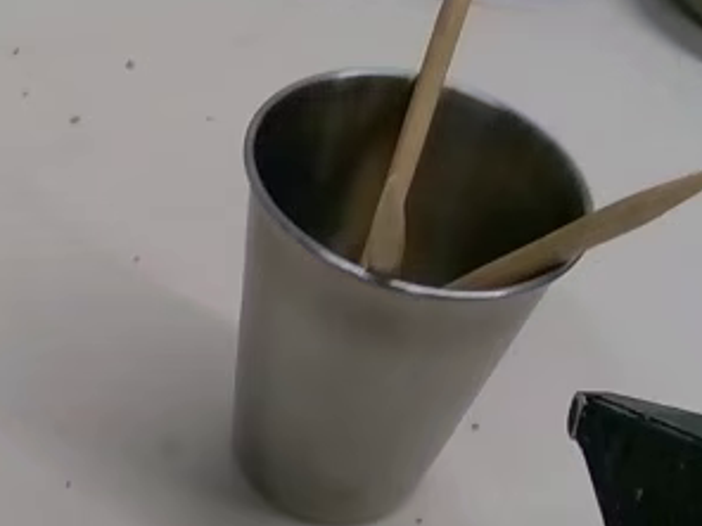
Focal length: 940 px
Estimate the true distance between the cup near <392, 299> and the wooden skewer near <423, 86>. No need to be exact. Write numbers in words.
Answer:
Five centimetres
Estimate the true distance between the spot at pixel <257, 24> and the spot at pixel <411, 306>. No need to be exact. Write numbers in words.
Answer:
Twenty-three centimetres
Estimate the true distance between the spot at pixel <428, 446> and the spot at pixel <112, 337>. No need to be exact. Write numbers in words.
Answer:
Nine centimetres
